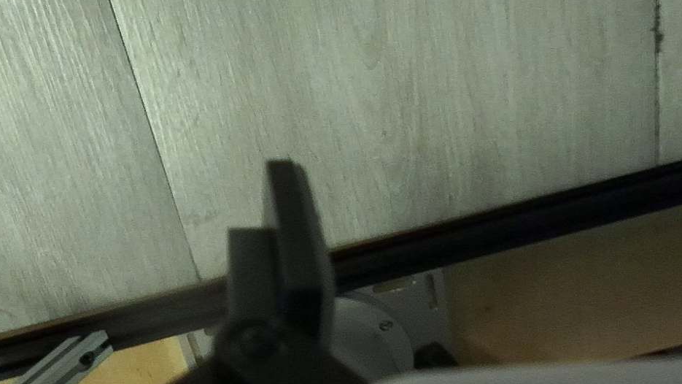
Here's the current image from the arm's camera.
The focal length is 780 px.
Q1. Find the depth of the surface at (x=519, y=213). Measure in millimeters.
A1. I'd say 532mm.

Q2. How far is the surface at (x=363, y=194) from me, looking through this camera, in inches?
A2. Depth: 20.1in.

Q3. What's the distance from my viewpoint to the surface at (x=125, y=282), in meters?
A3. Estimated at 0.505m.

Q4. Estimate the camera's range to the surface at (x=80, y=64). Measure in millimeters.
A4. 432mm, roughly.

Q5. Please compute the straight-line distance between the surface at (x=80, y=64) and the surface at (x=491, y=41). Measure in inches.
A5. About 9.4in, straight-line.

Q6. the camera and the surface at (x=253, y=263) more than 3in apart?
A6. Yes.

